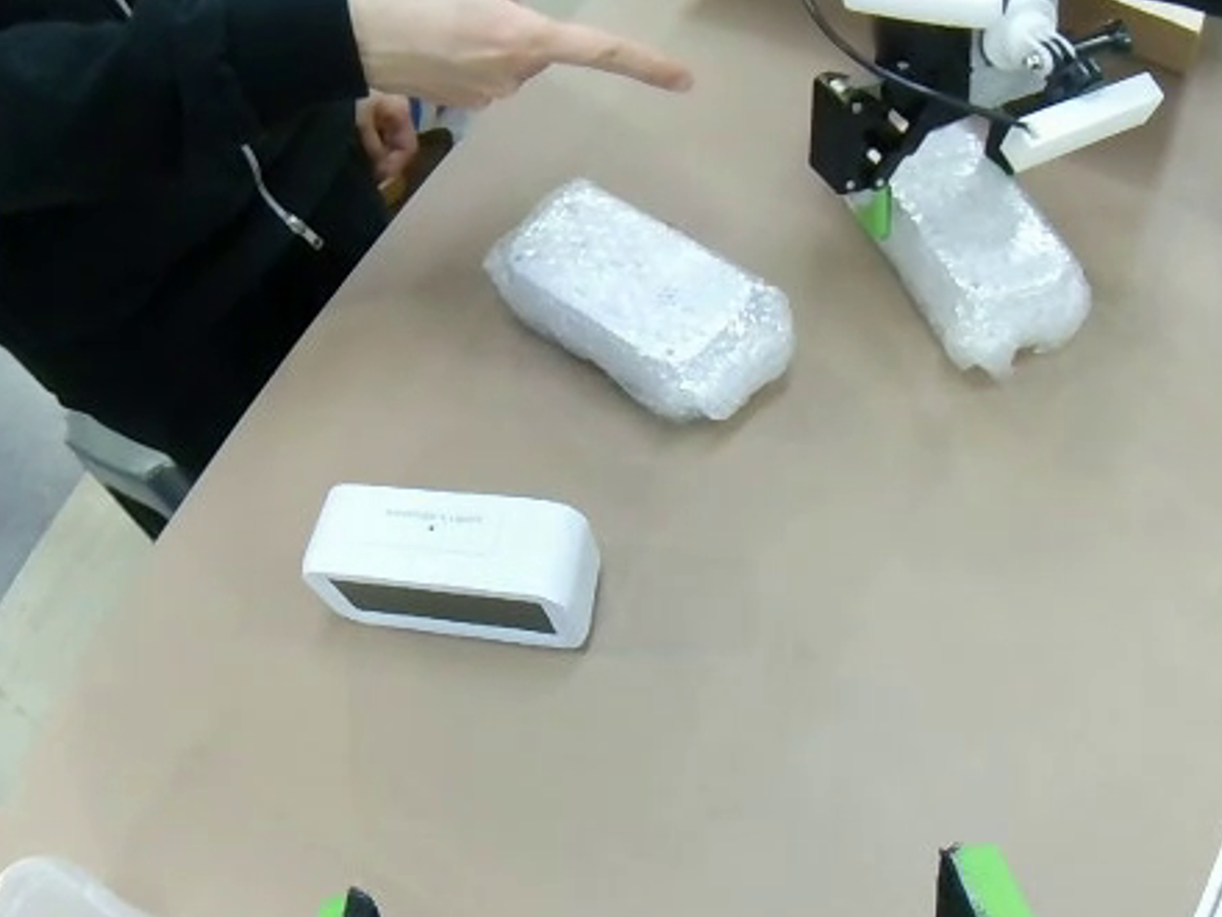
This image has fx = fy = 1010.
Prompt: Before I go further, how long is the plain white block @ 456,565?
Response: Somewhere around 13.9 cm.

Prompt: Measure the straight-line distance from the plain white block @ 456,565 to the wrapped bundles @ 642,304.
Response: Approximately 17.3 cm.

